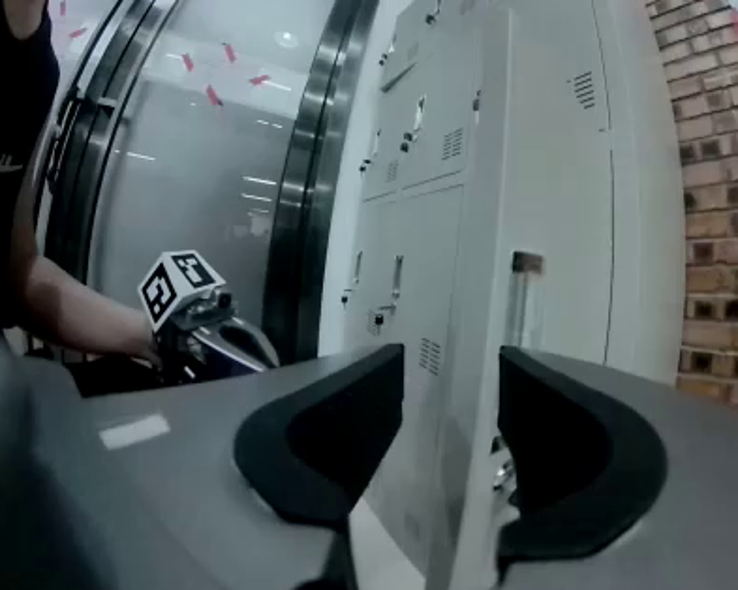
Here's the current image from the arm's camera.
(1) What's the distance from my viewpoint to the locker door at pixel <468, 213>? Answer in cm. Roughly is fine. Answer in a sentence.
Solution: From the lens, the locker door at pixel <468, 213> is about 48 cm away.
(2) What distance is the surface at <350, 179> from the camera at? Answer in cm. Roughly is fine. Answer in a sentence.
Solution: In this image, the depth of the surface at <350, 179> is roughly 103 cm.
(3) What's the difference between how far the surface at <419, 111> is and how far the surface at <643, 258> is from the camera? Answer in cm. Roughly is fine. Answer in a sentence.
Solution: Subtracting the depth of the surface at <643, 258> from that of the surface at <419, 111> gives 46 cm.
(4) Looking at this photo, what's the depth of the surface at <517, 32>? Answer in cm. Roughly is fine. Answer in a sentence.
Solution: The z-distance from the camera to the surface at <517, 32> is 34 cm.
